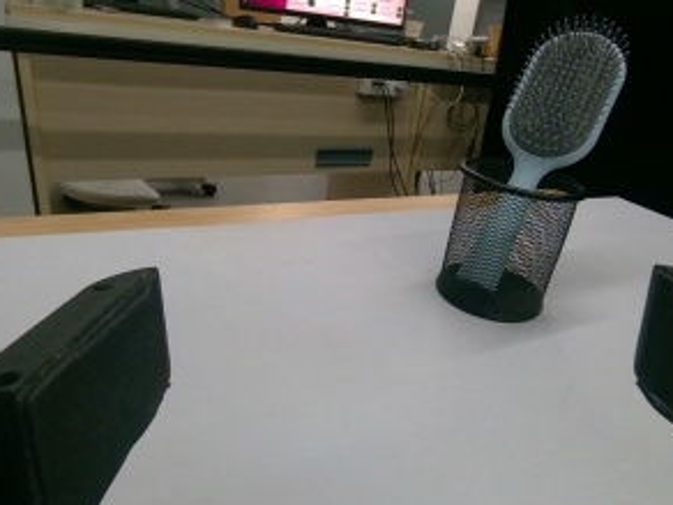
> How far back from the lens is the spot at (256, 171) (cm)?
157.8
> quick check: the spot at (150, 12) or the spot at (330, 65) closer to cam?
spot at (330, 65)
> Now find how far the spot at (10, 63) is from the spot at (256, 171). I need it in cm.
67.8
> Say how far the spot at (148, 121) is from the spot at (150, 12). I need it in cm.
35.3
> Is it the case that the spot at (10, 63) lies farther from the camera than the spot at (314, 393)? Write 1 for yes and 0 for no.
1
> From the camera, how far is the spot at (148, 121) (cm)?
135.8
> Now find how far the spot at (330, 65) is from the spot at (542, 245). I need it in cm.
98.0
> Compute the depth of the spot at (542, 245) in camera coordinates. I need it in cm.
33.4
